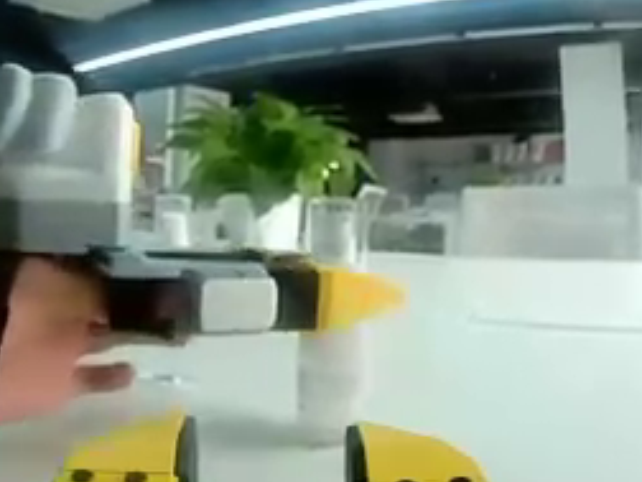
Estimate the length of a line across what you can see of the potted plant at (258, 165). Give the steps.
Real size ~ 24.4 cm
Endpoints: (217, 204), (313, 113)
Size in pixels = sqrt((313 - 217)**2 + (204 - 113)**2) = 132 px
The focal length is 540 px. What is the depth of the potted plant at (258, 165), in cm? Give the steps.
Distance = focal length * real size / size in pixels = 540 * 24.4 / 132 = 99.8 cm
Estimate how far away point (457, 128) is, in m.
5.291
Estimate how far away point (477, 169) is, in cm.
520.2
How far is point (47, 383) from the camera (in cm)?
20.7
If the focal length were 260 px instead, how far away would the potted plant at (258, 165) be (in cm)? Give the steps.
Distance = focal length * real size / size in pixels = 260 * 24.4 / 132 = 48.1 cm
